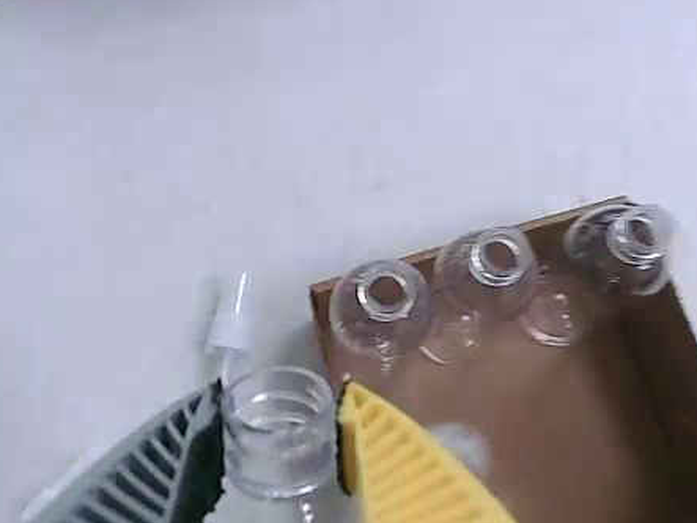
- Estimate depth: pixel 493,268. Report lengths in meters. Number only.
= 0.322
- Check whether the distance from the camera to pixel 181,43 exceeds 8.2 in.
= Yes
